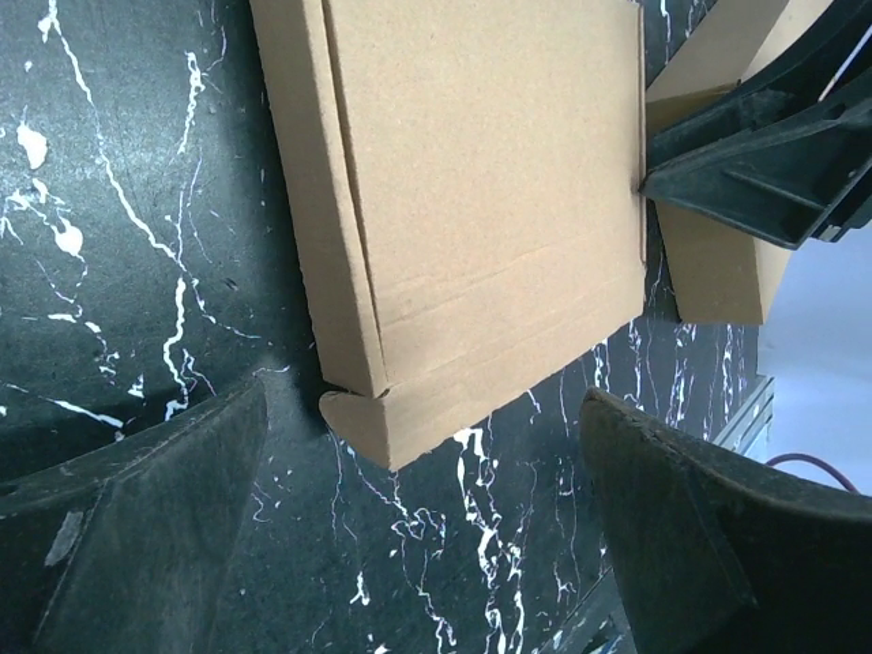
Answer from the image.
> When the box at x=725, y=271 is dragged toward the photo's centre, which side of it trails, right or left?
right
> Placing a thin print of this photo face down on a lightbox and looking down through the paper, which side would the box at x=725, y=271 appear on: right or left?
left
